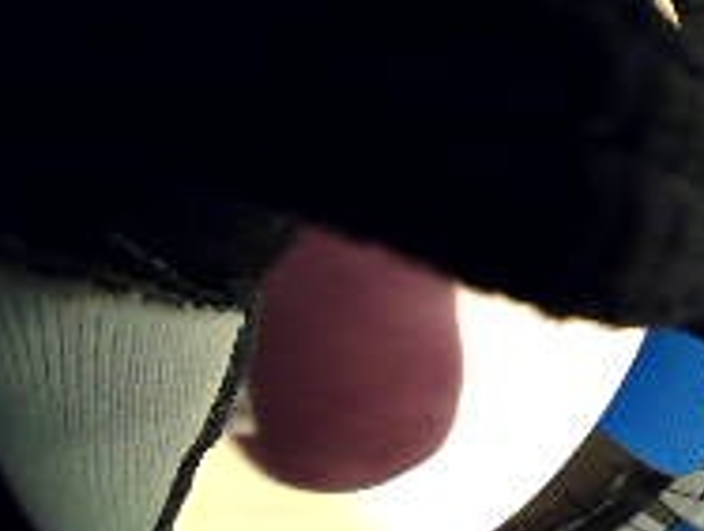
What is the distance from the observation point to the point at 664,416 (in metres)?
0.240

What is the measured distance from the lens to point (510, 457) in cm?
16.6

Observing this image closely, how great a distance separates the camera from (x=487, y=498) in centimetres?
17.0

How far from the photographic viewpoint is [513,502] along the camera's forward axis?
17.6 cm

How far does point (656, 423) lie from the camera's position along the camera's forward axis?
0.811ft

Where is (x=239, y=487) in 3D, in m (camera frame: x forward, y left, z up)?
(0.146, 0.081, -0.129)

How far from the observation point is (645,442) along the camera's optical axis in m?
0.253

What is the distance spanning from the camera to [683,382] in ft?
0.760

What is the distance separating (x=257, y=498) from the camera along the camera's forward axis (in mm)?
149

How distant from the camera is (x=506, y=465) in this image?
0.167 m
